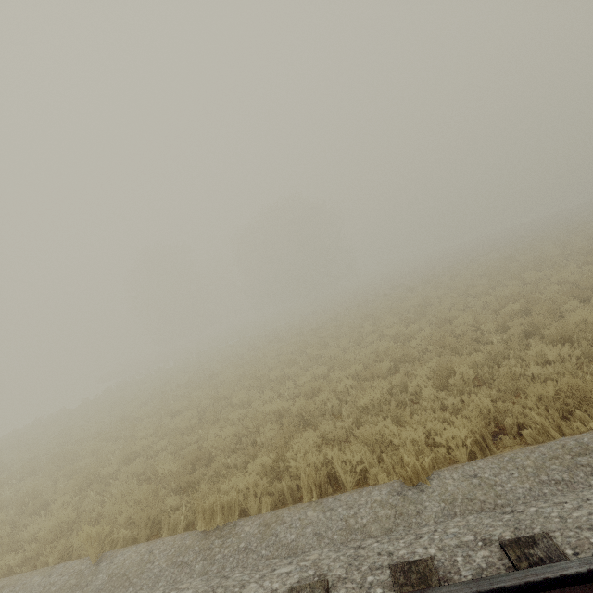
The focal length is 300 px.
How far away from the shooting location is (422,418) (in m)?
5.92

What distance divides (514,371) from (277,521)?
5461 mm

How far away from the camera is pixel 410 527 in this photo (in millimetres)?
3527

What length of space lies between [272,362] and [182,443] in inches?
255

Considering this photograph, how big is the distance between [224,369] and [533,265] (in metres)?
17.3

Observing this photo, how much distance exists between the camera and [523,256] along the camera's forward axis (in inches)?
721

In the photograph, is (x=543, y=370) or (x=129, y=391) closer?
(x=543, y=370)

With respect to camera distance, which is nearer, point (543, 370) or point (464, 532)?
point (464, 532)

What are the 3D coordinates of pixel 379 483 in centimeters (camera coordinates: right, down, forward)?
(126, 283, 449)

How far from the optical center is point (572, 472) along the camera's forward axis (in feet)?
11.5

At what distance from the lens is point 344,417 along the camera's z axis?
718 centimetres

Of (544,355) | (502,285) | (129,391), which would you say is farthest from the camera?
(129,391)

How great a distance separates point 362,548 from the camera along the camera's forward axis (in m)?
3.37

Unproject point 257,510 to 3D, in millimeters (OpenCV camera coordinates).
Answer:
(-655, 3569, 4934)

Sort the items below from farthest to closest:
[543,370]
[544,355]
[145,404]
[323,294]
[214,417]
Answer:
[323,294] > [145,404] > [214,417] > [544,355] > [543,370]

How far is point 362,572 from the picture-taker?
307cm

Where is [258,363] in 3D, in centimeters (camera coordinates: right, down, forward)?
(-212, 370, 1633)

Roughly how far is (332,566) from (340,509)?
0.96 meters

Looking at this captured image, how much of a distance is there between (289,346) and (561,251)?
618 inches

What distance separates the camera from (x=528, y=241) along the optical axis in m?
25.9

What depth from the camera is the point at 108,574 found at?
4500 mm

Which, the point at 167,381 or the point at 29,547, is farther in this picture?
the point at 167,381
